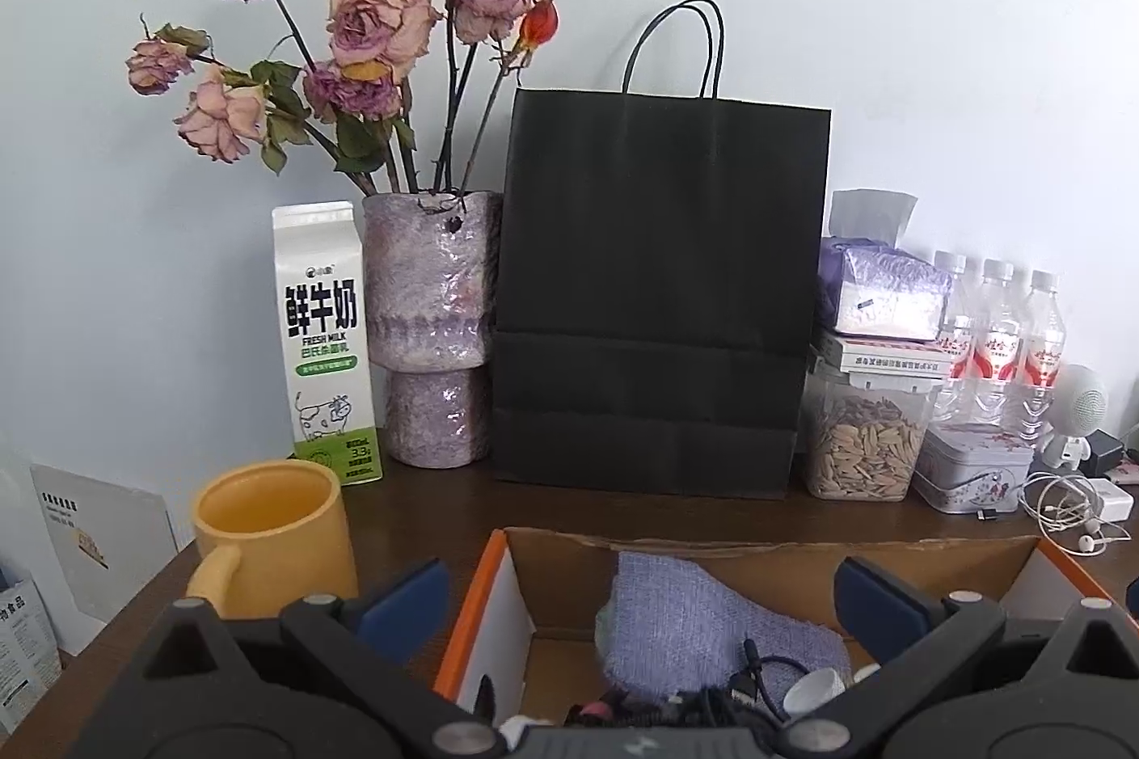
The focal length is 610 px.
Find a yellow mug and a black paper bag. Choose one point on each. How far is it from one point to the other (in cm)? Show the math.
Yellow mug: at (244, 572), depth: about 25.4 cm
Black paper bag: at (662, 225), depth: about 45.2 cm
Offset in the image plane: about 31.7 cm
Depth offset = 45.2 - 25.4 = 19.8 cm
Total distance = sqrt(offset in the image plane^2 + depth offset^2) = sqrt(31.7^2 + 19.8^2) = 37.4 cm
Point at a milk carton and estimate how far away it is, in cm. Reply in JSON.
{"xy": [316, 240], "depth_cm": 40.3}
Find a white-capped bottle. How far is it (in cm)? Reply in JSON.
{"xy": [999, 324], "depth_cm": 53.6}
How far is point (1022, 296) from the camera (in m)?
0.535
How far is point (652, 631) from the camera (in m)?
0.245
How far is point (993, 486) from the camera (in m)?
0.487
